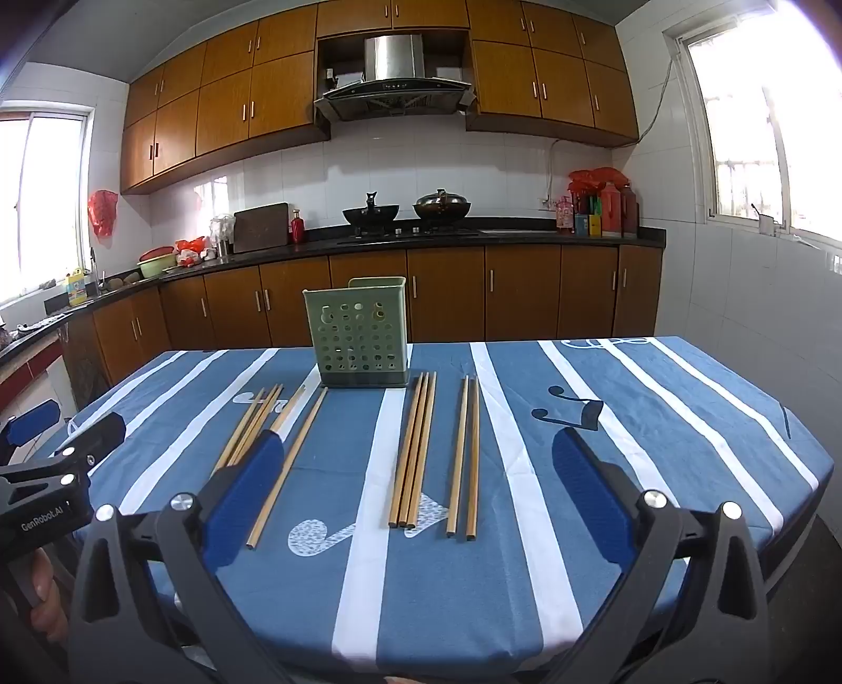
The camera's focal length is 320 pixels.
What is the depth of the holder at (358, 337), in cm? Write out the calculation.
Real span ≈ 13.1 cm
Opposite edges: (311, 336), (407, 332)
Span in pixels = √((407 - 311)² + (336 - 332)²) = 96 px
Distance from the camera = focal length · real span / span in pixels = 320 · 13.1 / 96 = 43.7 cm
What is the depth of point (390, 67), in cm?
133.3
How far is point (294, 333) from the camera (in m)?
1.60
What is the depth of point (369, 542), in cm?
21.1
